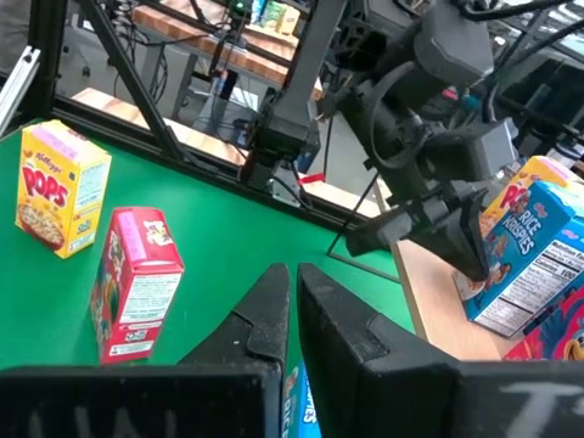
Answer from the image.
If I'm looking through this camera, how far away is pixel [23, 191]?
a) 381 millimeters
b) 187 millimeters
a
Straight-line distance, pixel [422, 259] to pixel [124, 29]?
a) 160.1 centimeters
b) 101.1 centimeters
a
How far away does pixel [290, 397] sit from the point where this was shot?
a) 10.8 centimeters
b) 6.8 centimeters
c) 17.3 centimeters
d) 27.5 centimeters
d
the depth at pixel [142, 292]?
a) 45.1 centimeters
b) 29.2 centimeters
b
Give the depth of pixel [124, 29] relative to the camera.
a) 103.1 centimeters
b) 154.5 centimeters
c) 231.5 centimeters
b
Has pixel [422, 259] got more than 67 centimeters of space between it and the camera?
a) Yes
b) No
b
